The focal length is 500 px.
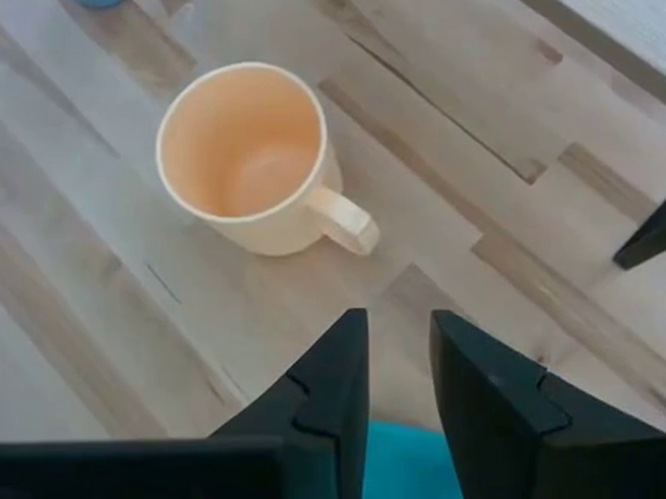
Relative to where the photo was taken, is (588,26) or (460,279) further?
(460,279)

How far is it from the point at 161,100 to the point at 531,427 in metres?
0.363

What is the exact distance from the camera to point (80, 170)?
36.3 centimetres

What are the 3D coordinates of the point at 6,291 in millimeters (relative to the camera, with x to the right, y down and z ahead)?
(-217, 28, 347)

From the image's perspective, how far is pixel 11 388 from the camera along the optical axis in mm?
330

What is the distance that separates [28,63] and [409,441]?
0.388 metres

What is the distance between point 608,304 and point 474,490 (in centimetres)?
24.7

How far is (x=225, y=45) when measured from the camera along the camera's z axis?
37.1 cm

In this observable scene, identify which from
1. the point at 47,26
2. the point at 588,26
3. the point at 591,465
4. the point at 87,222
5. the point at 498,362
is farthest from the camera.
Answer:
the point at 47,26

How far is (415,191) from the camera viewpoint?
0.322 m

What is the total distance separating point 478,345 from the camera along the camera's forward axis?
86mm

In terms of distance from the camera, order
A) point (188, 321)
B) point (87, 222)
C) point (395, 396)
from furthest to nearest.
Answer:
point (87, 222)
point (188, 321)
point (395, 396)

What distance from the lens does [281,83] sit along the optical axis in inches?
10.23

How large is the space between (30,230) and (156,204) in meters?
0.091

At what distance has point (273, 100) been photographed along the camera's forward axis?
0.277m

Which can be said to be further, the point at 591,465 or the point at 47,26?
the point at 47,26

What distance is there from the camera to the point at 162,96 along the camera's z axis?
36.8 centimetres

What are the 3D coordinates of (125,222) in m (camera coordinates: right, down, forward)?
(-0.139, -0.018, 0.347)

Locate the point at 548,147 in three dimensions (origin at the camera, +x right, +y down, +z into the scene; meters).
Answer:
(0.139, -0.066, 0.316)

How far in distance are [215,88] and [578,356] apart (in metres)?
0.250

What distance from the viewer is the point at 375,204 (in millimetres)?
324

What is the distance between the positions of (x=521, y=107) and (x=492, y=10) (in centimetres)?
7.8

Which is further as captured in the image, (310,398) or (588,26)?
(588,26)
